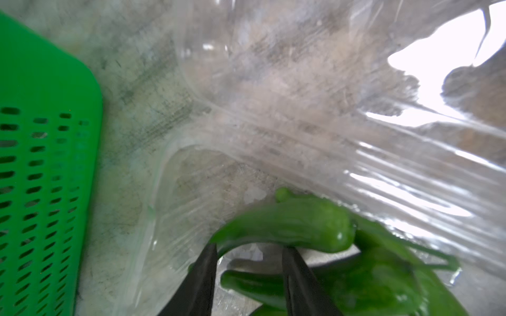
offset to the green basket at (50, 91), gripper frame: Left: 114 mm, then up: 72 mm, then forward: 43 mm.
offset to the container at (350, 97), gripper frame: Right: 57 mm, then up: 70 mm, then forward: 41 mm.
